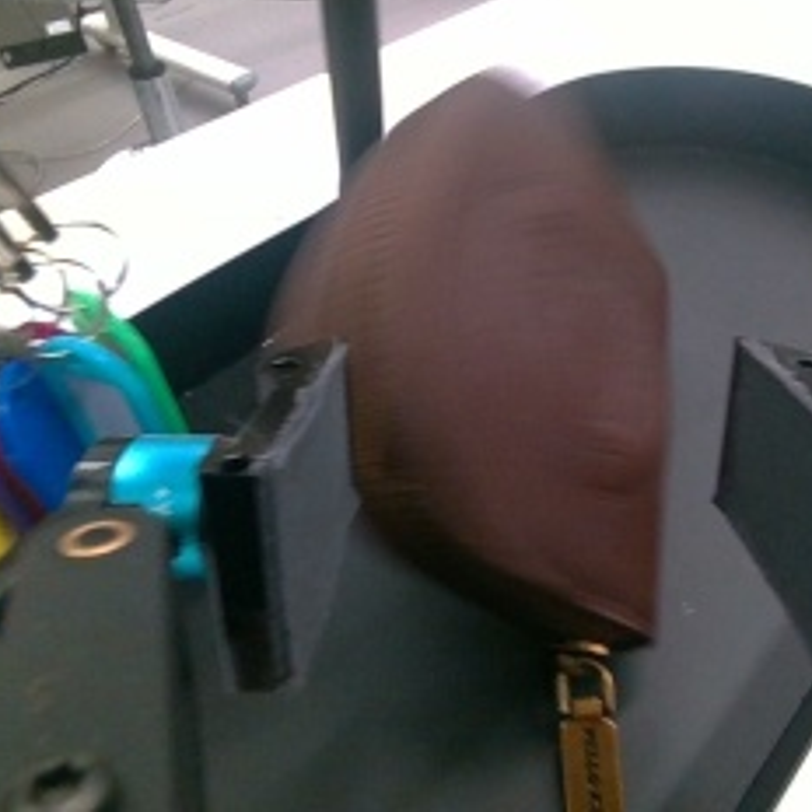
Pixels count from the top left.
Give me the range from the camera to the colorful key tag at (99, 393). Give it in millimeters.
about 131 mm
